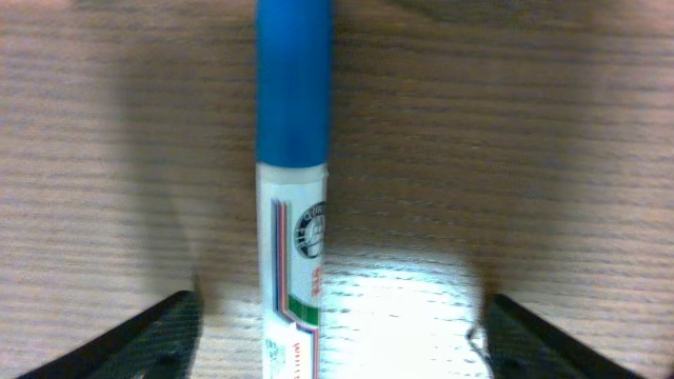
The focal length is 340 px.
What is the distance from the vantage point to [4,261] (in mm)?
97

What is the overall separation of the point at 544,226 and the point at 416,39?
0.057 meters

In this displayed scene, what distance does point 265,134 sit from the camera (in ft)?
0.227

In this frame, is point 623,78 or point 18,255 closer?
point 623,78

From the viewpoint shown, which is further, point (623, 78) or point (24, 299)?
point (24, 299)

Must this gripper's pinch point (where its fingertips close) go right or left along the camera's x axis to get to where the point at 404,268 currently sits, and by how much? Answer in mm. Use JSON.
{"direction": "right", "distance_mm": 19}

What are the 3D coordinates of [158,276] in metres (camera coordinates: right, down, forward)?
(-0.052, 0.024, 0.096)

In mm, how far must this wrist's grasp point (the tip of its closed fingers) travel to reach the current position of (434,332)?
29

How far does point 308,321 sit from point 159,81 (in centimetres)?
6.7

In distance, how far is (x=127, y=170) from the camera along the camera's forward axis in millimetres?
87

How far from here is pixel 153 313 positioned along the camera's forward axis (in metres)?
0.078

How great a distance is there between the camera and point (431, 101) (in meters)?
0.079

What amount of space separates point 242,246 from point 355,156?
0.039 m

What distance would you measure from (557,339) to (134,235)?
0.343 feet

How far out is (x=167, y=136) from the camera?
0.084 m

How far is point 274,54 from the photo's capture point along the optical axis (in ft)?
0.210

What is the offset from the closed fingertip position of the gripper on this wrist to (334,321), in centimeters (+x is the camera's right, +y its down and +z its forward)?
(-0.1, 0.4, 0.4)

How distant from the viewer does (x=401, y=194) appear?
86mm

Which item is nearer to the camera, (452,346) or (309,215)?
(309,215)

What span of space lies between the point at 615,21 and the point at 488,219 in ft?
0.167

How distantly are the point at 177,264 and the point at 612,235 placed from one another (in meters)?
0.117

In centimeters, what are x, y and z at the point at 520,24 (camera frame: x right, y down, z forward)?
(3.9, -3.6, 7.4)

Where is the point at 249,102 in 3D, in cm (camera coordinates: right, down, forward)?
(-2.2, -2.1, 8.1)

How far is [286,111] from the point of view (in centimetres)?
6.7
